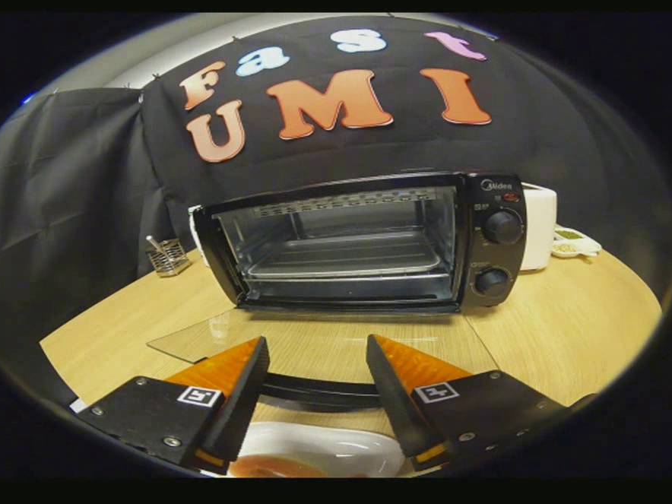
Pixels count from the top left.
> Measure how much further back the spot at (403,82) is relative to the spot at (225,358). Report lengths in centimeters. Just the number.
54.1
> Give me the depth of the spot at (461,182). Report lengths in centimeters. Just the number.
19.8
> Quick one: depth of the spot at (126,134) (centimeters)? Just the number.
79.7
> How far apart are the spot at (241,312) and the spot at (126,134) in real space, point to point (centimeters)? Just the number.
131.8
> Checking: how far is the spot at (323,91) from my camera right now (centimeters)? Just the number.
72.9
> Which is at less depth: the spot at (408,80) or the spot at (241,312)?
spot at (241,312)
